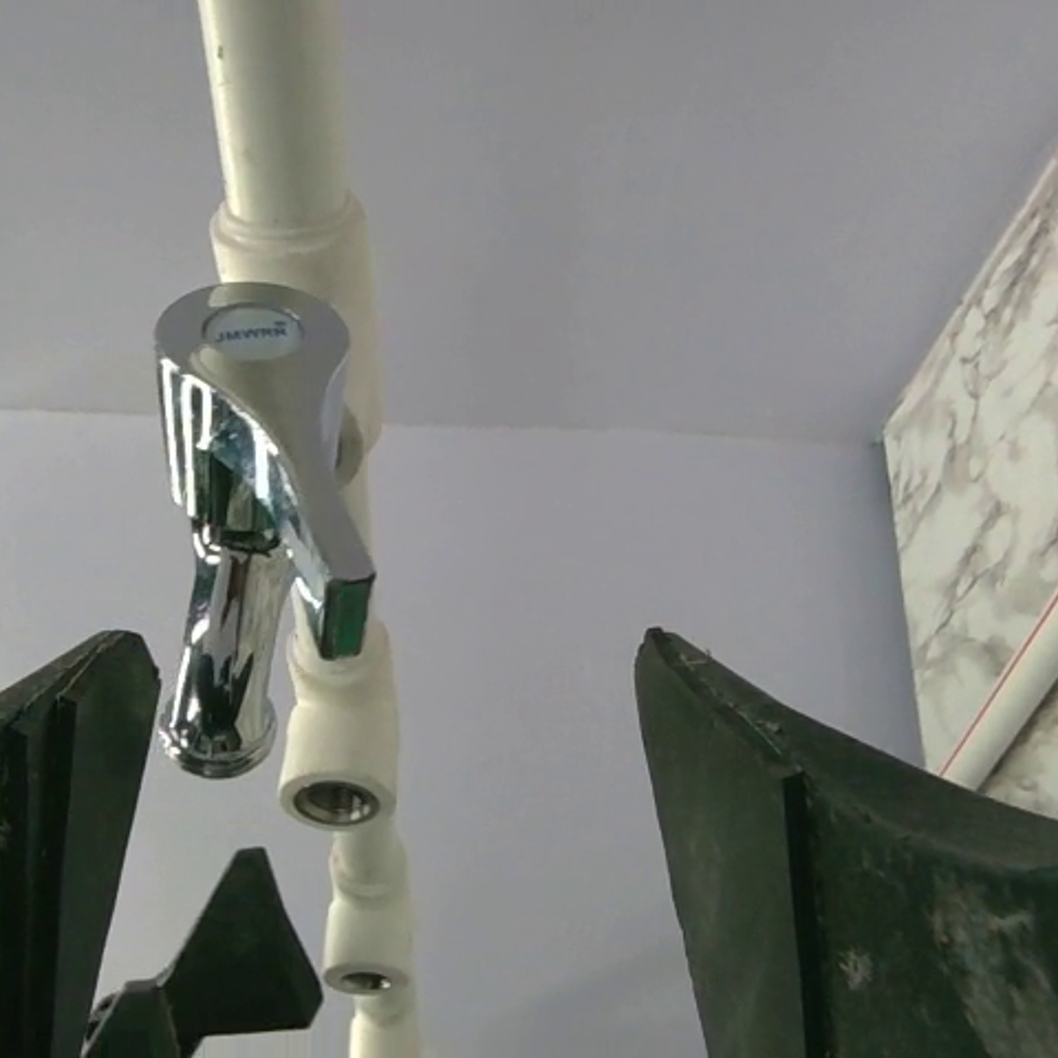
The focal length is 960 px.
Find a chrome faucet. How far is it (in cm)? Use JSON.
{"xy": [247, 336], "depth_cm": 14.1}
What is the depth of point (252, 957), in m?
0.371
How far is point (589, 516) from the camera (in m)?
0.905
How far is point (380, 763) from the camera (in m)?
0.299
